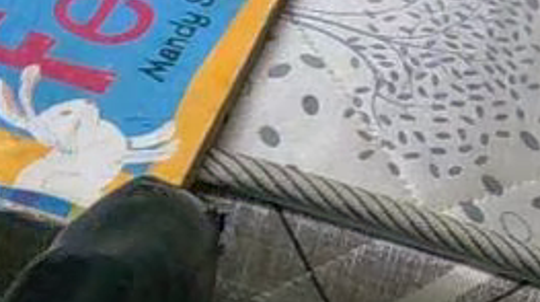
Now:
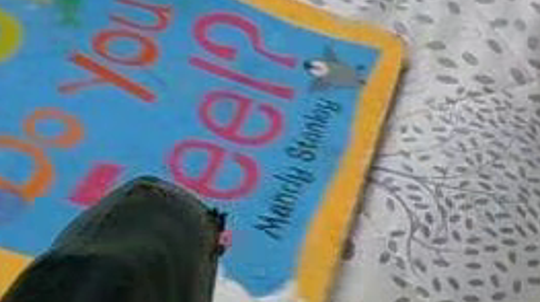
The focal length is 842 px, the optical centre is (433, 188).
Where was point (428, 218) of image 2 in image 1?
[393, 76]
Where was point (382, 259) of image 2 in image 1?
[347, 114]
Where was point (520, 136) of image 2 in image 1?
out of view
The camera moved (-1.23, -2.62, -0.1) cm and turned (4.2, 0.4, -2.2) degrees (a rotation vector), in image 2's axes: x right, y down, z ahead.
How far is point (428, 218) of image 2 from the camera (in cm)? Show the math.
Same point in image 1: (393, 76)
Lens distortion: small
Without the rotation = (393, 76) rotated by (-4.2, -0.4, 2.2) degrees = (391, 137)
Disparity in y = 137 - 218 = -81 px
Pixels from centre = 137 - 188 = -51 px
Depth = (focal length * move down - pixels from centre * move ahead) / disparity = (842 * (-2.62) - (-51) * (-0.1)) / (-81) = (-2206.04 - 5.1) / (-81) = -2211.14 / (-81) = 27.3 cm
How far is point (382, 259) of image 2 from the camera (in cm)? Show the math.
Same point in image 1: (347, 114)
Lens distortion: small
Without the rotation = (347, 114) rotated by (-4.2, -0.4, 2.2) degrees = (343, 173)
Disparity in y = 173 - 259 = -86 px
Pixels from centre = 173 - 188 = -15 px
Depth = (focal length * move down - pixels from centre * move ahead) / disparity = (842 * (-2.62) - (-15) * (-0.1)) / (-86) = (-2206.04 - 1.5) / (-86) = -2207.54 / (-86) = 25.7 cm
